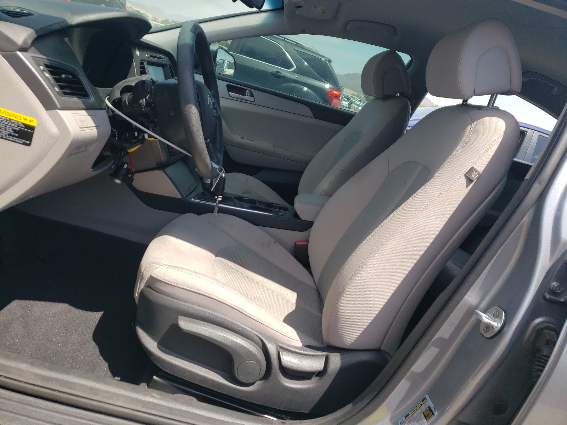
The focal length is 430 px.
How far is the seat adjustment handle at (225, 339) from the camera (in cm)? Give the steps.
Endpoints: (179, 315), (254, 382)
True size ≈ 23.3 cm
Size in pixels = √((254 − 179)² + (382 − 315)²) = 101 px
Distance = focal length × true size ÷ size in pixels = 430 × 23.3 ÷ 101 = 99.2 cm
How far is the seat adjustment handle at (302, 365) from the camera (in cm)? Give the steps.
Endpoints: (280, 361), (323, 367)
True size ≈ 10.3 cm
Size in pixels = √((323 − 280)² + (367 − 361)²) = 43 px
Distance = focal length × true size ÷ size in pixels = 430 × 10.3 ÷ 43 = 103.0 cm
